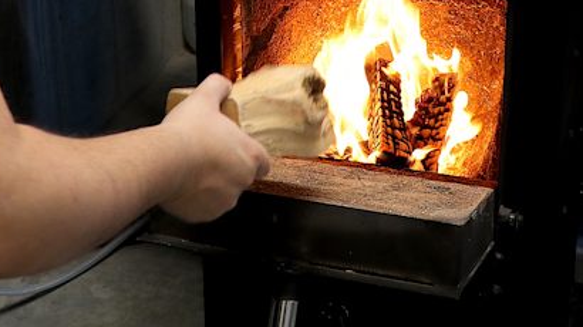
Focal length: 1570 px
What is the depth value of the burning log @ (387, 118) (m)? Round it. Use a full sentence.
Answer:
The burning log @ (387, 118) sits 2.2 m from the camera.
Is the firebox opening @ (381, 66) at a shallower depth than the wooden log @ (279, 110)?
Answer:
No.
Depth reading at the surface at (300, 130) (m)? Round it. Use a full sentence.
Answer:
The camera sees the surface at (300, 130) at a depth of 1.8 m.
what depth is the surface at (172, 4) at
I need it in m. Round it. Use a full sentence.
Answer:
The distance between the lens and the surface at (172, 4) is 3.4 m.
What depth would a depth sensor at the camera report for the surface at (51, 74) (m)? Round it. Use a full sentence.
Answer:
From where the picture was taken, the surface at (51, 74) is about 2.9 m away.
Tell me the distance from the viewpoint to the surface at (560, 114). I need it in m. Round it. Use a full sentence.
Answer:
The surface at (560, 114) is at a depth of 2.0 m.
